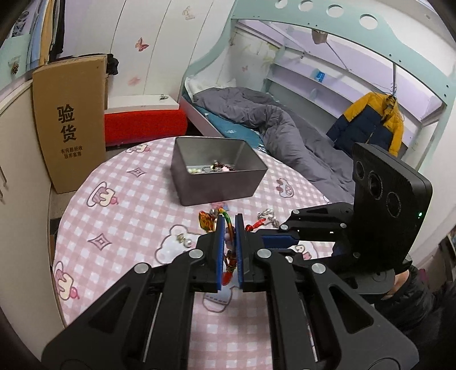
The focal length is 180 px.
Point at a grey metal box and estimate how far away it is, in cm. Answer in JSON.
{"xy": [192, 152], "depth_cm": 31.5}
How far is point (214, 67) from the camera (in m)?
1.606
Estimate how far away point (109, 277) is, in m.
0.141
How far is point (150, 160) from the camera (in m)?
0.313
